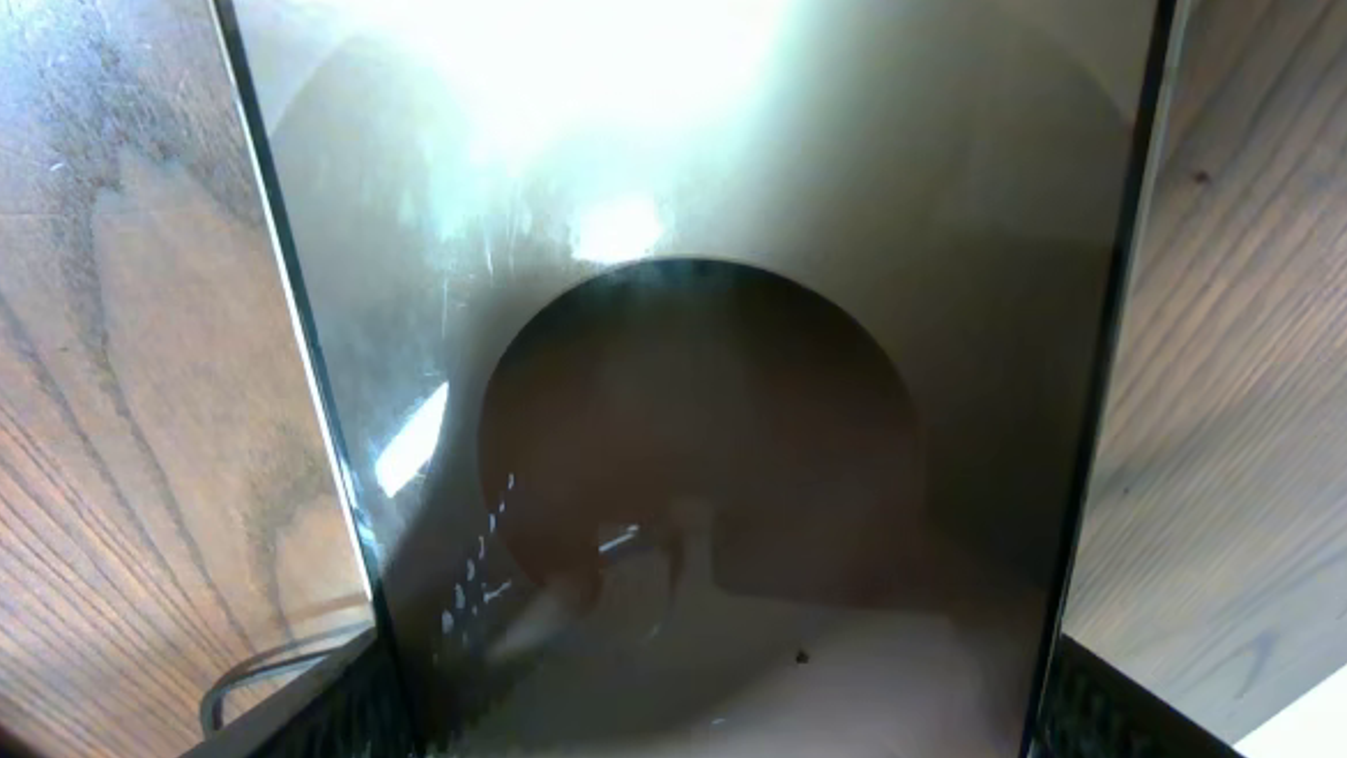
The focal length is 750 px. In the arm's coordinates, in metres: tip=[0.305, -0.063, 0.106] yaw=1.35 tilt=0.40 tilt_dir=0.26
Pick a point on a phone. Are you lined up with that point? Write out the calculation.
Phone: at (705, 236)
Spot straight below the gripper: (725, 673)
Offset right in the picture ≈ 0.002 m
Offset up in the picture ≈ 0.049 m
Picture right, in the arm's axes = (cos(yaw), sin(yaw)) = (cos(1.35), sin(1.35)) = (0.219, 0.976)
Picture up, in the arm's axes = (-sin(yaw), cos(yaw)) = (-0.976, 0.219)
Move = offset right · picture right + offset up · picture up = 0.002 · (0.219, 0.976) + 0.049 · (-0.976, 0.219) = (-0.047, 0.013) m
Target = tip + move = (0.305, -0.063) + (-0.047, 0.013) = (0.258, -0.050) m
Distance to move = √((-0.047)² + 0.013²) = 0.049 m
Lined up (within 0.02 m)? 0.049 ≥ 0.02, so no
